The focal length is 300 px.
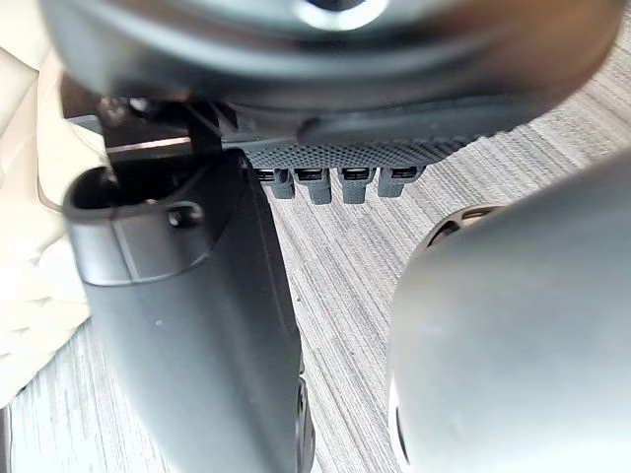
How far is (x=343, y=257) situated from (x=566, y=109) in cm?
51.9

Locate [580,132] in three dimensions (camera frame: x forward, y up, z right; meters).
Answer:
(0.527, 0.194, 0.459)

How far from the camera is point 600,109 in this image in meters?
0.517

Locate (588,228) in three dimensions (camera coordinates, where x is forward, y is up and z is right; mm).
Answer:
(73, 3, 65)

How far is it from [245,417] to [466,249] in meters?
0.082

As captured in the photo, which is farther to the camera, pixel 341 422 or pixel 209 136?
pixel 341 422

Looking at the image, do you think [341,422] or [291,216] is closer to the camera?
[341,422]

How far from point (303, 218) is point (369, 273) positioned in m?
0.240

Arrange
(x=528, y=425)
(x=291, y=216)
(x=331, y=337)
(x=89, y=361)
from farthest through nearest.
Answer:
(x=89, y=361), (x=291, y=216), (x=331, y=337), (x=528, y=425)

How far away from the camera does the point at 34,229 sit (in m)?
0.828

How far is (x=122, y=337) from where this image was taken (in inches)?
1.80

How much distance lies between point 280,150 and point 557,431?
94 millimetres

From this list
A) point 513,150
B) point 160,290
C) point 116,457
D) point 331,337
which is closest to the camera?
point 160,290

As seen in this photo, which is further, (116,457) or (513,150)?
(116,457)

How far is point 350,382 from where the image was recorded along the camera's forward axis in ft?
2.166

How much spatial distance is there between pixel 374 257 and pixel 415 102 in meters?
0.640

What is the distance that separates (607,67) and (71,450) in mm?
1957

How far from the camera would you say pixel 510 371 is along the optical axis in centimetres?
8.4

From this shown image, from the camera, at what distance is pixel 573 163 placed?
523mm

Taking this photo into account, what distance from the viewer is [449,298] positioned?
0.096 m

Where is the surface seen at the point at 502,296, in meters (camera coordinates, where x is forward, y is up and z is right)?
(0.088, -0.016, 0.053)

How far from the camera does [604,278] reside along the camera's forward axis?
6.8cm

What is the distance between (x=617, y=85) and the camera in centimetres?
51.1
